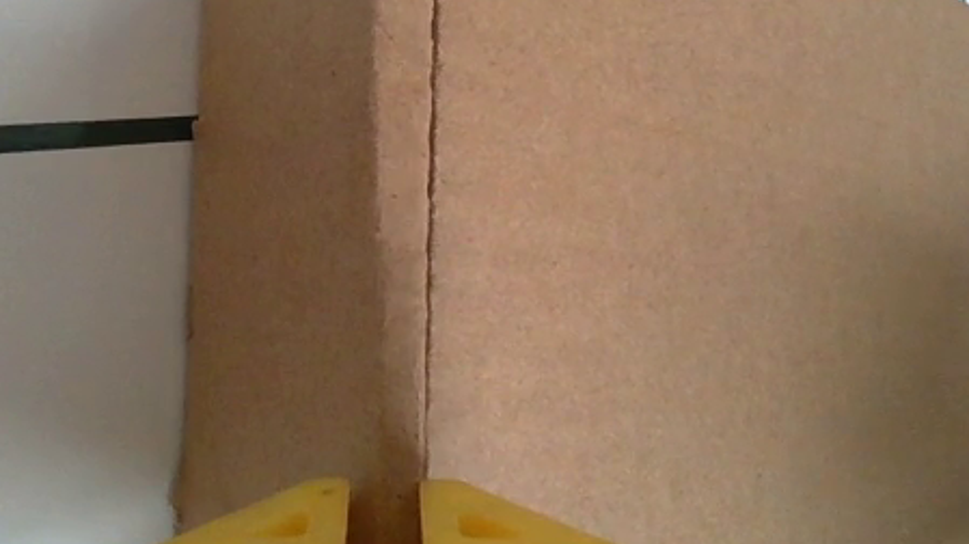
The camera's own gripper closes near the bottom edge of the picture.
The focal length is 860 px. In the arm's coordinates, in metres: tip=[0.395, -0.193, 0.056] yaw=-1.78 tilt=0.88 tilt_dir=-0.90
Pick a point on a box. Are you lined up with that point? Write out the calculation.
Box: at (652, 124)
Going straight down, the gripper lands at: (237, 491)
Error right in the image ≈ 0.048 m
Error up in the image ≈ 0.053 m
Image right, in the arm's axes = (cos(yaw), sin(yaw)) = (cos(-1.78), sin(-1.78)) = (-0.208, -0.978)
Image up, in the arm's axes = (-sin(yaw), cos(yaw)) = (0.978, -0.208)
Move = error right × image right + error up × image up = 0.048 × (-0.208, -0.978) + 0.053 × (0.978, -0.208) = (0.042, -0.058) m
Target = tip + move = (0.395, -0.193) + (0.042, -0.058) = (0.437, -0.251) m
Distance to move = √(0.042² + (-0.058)²) = 0.072 m
Lined up (within 0.02 m)? 0.072 ≥ 0.02, so no
